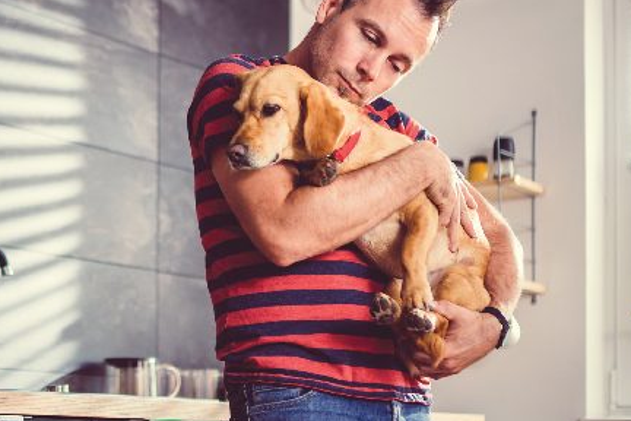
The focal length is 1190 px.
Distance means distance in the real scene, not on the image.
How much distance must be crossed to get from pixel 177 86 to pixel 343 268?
97.7 inches

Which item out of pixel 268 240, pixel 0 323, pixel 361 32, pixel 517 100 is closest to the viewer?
pixel 268 240

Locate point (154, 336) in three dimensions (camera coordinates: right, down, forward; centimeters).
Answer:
(-48, 38, 358)

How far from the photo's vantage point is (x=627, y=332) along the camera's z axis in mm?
3602

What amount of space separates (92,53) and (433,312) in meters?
2.29

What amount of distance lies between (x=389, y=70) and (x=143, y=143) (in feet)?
7.14

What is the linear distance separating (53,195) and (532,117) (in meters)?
1.49

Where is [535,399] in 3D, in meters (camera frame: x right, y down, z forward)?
(0.66, 0.57, 3.60)

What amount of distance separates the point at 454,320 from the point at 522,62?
97.8 inches

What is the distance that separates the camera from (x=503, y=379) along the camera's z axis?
3674 mm

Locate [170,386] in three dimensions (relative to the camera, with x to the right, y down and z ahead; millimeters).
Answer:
(-420, 509, 3453)

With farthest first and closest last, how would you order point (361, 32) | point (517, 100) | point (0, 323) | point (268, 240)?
point (517, 100) → point (0, 323) → point (361, 32) → point (268, 240)

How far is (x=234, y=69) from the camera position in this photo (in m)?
1.45

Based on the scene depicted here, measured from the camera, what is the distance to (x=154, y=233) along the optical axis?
3.62 metres

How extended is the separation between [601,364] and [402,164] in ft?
7.96

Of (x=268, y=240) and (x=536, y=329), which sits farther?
(x=536, y=329)

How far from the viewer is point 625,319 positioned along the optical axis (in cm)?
360

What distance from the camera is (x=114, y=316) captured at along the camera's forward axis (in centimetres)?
345

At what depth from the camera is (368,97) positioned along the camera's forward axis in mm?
1524

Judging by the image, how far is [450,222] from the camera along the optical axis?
1.47m

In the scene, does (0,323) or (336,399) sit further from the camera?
(0,323)

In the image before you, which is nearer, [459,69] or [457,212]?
[457,212]

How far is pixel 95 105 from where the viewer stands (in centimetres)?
345
